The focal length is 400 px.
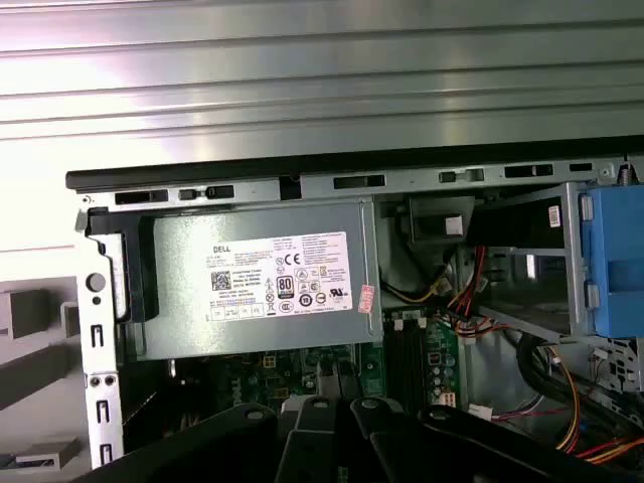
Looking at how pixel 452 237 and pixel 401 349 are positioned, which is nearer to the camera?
pixel 452 237

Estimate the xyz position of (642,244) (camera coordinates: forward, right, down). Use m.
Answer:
(0.211, 0.173, -0.003)

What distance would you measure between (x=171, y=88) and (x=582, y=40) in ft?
1.29

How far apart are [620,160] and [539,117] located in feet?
0.61

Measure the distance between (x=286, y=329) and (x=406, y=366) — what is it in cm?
18.2

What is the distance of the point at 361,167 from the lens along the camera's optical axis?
0.21m

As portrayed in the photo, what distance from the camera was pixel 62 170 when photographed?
0.36 m

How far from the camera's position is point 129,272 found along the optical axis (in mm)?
201

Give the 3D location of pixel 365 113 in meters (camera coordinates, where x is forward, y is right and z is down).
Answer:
(0.373, 0.043, -0.127)

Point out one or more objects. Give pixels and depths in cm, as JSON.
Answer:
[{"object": "motherboard", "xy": [403, 354], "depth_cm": 35.8}, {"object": "power supply", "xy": [262, 281], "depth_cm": 21.5}]

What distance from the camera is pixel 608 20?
1.244 feet

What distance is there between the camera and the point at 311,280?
0.710 ft

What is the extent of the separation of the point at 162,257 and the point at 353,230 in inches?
4.08

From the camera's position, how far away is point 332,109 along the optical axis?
1.220 ft

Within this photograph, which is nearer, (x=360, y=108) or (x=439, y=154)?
(x=439, y=154)

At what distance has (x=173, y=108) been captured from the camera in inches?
14.48

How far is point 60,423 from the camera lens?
0.36 meters
